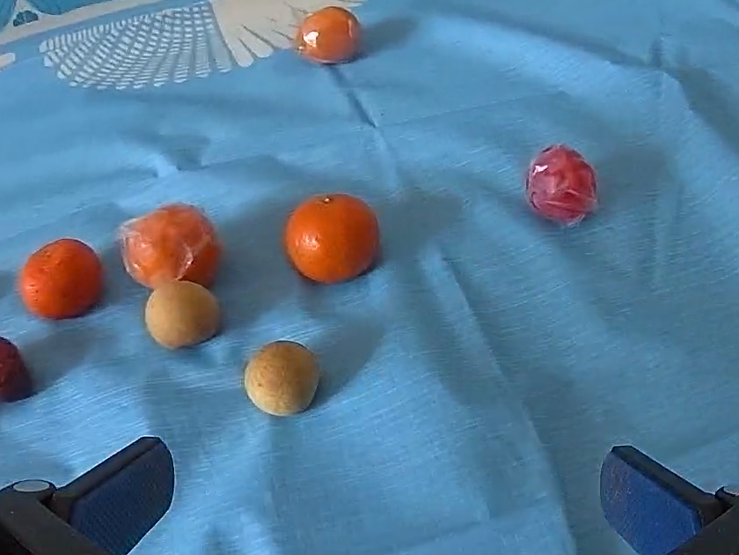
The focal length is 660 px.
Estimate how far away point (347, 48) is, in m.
0.376
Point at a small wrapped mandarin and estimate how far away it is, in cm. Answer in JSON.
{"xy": [328, 35], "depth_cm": 37.0}
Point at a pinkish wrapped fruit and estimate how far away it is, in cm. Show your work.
Location: (561, 183)
Edges: (528, 173), (596, 195)
Apparent size = √((596 - 528)² + (195 - 173)²) = 71 px
True size ≈ 3.0 cm
Depth = focal length · true size / apparent size = 660 · 3.0 / 71 = 27.9 cm
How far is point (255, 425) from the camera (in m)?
0.220
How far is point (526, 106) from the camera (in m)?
0.337
